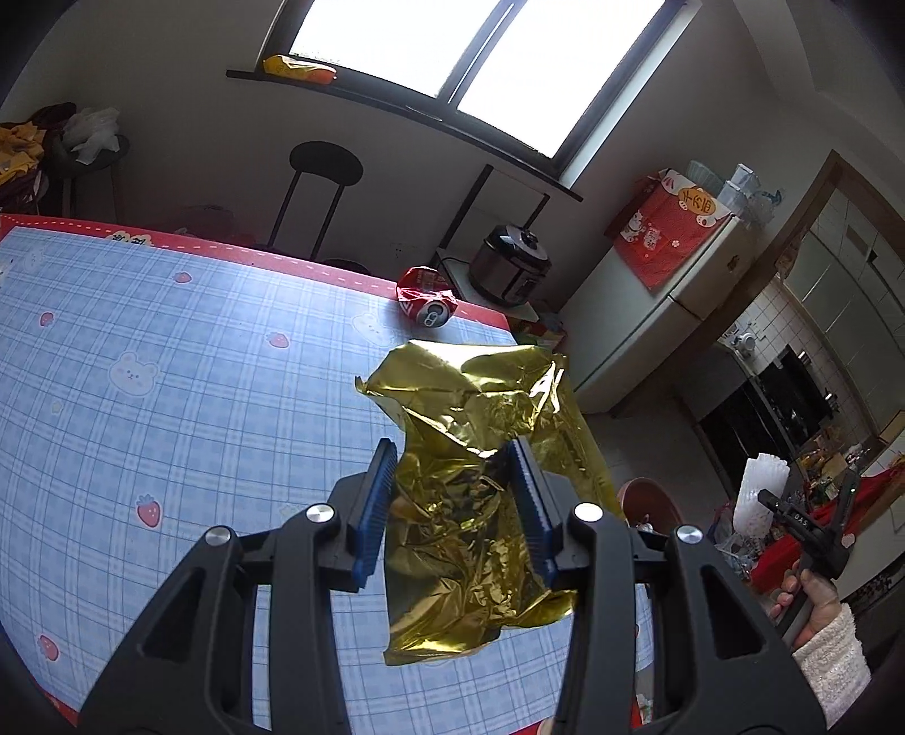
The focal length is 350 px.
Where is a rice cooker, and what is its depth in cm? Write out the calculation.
Location: (510, 264)
Endpoints: (481, 244), (536, 286)
Apparent size = √((536 − 481)² + (286 − 244)²) = 69 px
Real size ≈ 26.3 cm
Depth = focal length × real size ÷ apparent size = 350 × 26.3 ÷ 69 = 133.4 cm
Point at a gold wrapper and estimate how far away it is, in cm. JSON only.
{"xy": [460, 578], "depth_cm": 10.3}
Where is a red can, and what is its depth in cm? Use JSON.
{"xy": [425, 297], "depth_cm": 50.2}
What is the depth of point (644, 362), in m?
1.682
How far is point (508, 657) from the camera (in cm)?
25.0
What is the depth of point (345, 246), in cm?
134.9
